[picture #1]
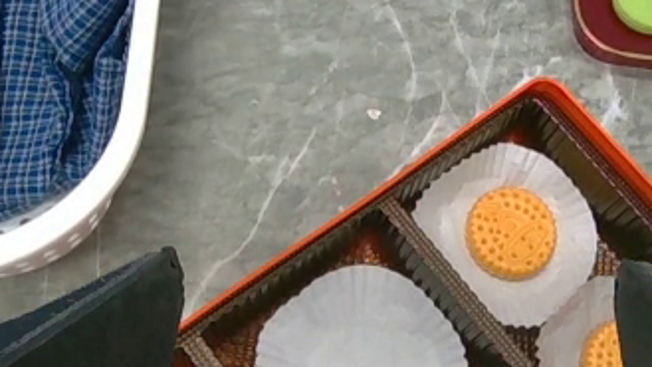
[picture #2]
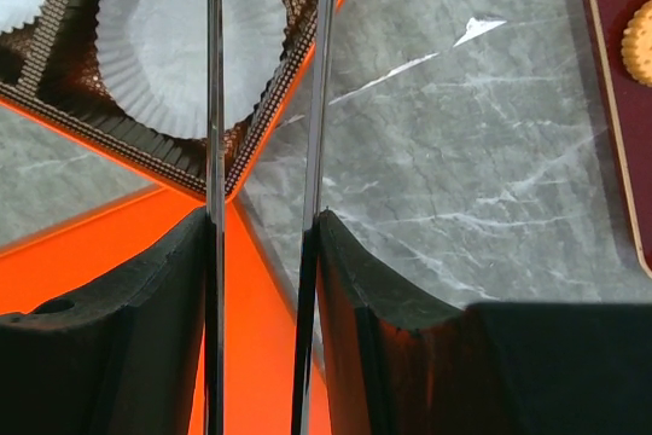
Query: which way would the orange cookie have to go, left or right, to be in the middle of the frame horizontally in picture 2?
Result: left
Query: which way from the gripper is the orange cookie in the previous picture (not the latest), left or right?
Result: right
